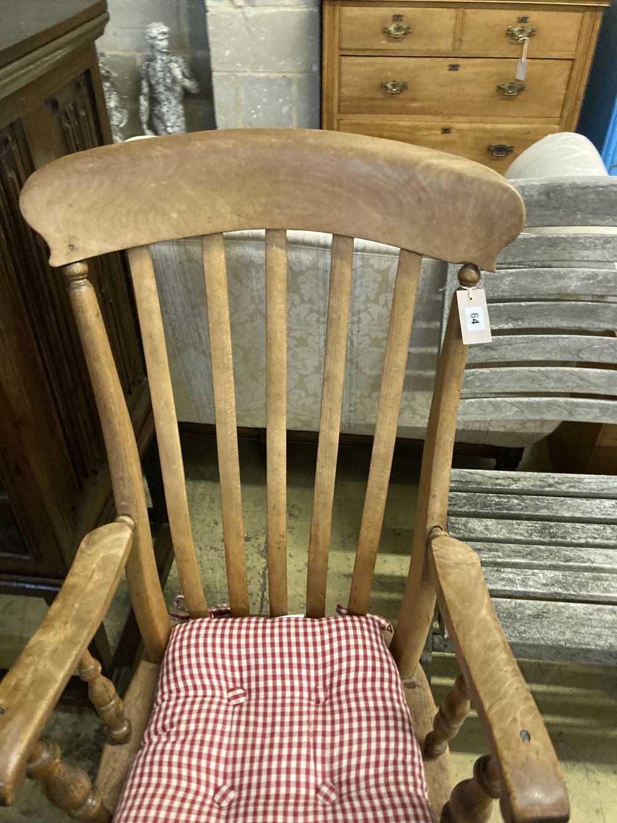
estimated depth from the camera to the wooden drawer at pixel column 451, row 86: 132 inches.
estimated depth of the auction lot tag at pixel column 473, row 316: 42 inches.
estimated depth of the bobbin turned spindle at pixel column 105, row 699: 44 inches.
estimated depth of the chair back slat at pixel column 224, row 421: 46 inches.
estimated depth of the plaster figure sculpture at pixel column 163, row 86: 137 inches.
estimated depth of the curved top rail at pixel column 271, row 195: 42 inches.
